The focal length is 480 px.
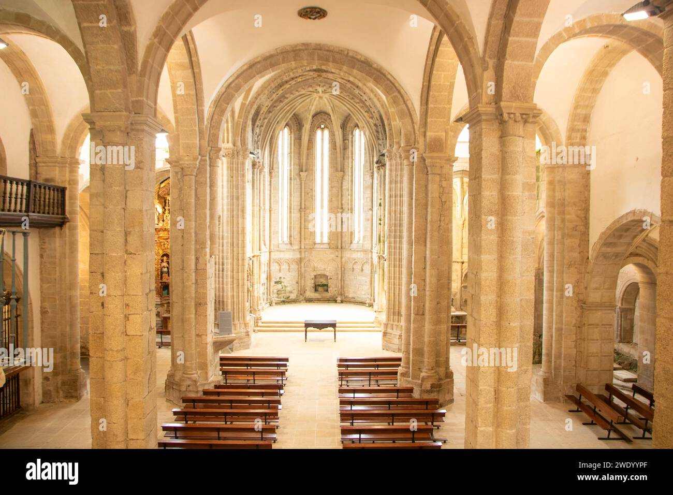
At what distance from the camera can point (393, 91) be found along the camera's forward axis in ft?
41.1

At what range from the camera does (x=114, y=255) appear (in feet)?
23.2

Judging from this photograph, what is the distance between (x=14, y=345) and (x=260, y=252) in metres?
11.7

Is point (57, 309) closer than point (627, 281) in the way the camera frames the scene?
Yes

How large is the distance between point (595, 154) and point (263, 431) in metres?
10.6

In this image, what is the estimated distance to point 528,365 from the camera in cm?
690

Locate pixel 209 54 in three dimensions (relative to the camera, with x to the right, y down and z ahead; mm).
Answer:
(-2966, -4501, 11141)

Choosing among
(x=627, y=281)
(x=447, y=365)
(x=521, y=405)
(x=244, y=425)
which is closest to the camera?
(x=521, y=405)

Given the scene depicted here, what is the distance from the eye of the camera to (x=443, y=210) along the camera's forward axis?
1162cm

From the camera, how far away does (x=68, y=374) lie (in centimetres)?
1288

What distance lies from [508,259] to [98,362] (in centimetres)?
623

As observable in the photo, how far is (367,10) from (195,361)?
924 centimetres

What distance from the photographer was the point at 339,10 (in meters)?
10.7

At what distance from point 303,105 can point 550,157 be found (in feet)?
52.7

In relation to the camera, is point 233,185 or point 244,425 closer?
point 244,425

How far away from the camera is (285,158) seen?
27.2 m

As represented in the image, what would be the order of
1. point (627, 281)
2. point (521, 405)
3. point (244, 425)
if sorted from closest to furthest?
point (521, 405), point (244, 425), point (627, 281)

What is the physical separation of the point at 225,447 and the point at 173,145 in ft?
23.3

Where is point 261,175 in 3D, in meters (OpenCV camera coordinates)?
(-3.65, -3.50, 23.16)

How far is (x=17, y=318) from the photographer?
12211mm

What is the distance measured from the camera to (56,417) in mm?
11656

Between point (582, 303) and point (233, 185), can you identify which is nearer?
point (582, 303)

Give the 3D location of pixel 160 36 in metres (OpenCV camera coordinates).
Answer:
(-2.75, -3.29, 7.45)
